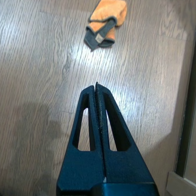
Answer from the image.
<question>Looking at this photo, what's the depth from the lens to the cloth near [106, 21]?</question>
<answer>about 55.2 centimeters</answer>
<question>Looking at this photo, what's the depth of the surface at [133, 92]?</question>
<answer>about 60.0 centimeters</answer>
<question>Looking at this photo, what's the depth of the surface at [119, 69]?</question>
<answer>about 59.7 centimeters</answer>
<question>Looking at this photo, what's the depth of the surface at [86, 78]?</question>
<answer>about 58.2 centimeters</answer>
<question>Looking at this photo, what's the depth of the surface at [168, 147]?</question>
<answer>about 60.6 centimeters</answer>
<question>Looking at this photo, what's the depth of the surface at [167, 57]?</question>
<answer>about 62.3 centimeters</answer>
